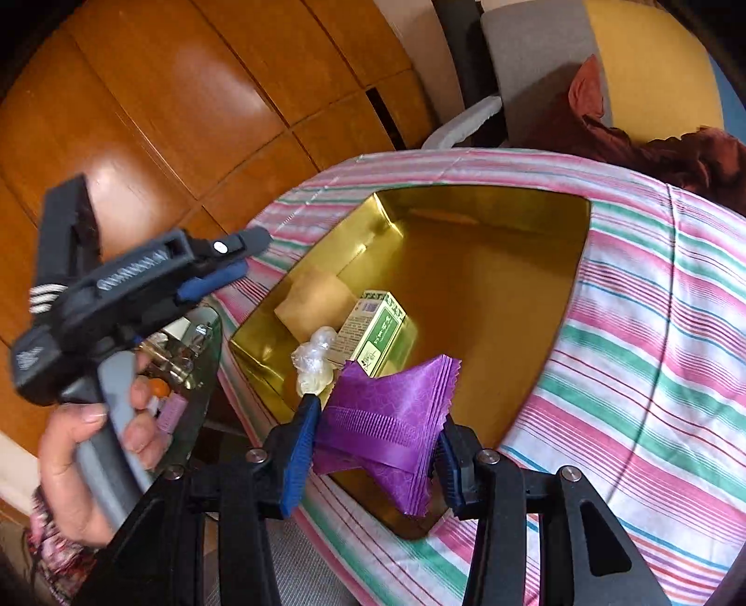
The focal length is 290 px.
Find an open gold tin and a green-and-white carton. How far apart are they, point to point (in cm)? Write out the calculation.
Open gold tin: at (489, 195), depth ≈ 25.3 cm
Green-and-white carton: at (378, 331), depth ≈ 23.0 cm
Gap in the image plane ≈ 17.9 cm
Depth gap = 25.3 − 23.0 = 2.3 cm
Straight-line distance = √(gap in the image plane² + depth gap²) = √(17.9² + 2.3²) = 18.0 cm
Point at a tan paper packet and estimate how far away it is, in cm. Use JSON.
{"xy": [313, 303], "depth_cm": 25.8}
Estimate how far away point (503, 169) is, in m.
0.34
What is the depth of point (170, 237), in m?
0.10
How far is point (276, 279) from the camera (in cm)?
43.6
